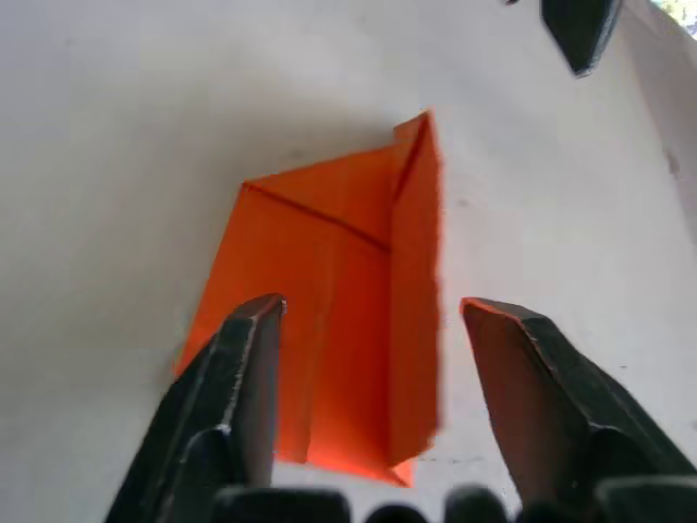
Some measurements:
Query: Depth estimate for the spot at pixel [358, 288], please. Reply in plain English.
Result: The z-distance from the camera to the spot at pixel [358, 288] is 13.3 centimetres.
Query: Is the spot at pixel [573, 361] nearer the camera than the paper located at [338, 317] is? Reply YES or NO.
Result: YES.
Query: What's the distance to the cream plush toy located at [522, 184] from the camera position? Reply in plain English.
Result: I can't see the cream plush toy here.
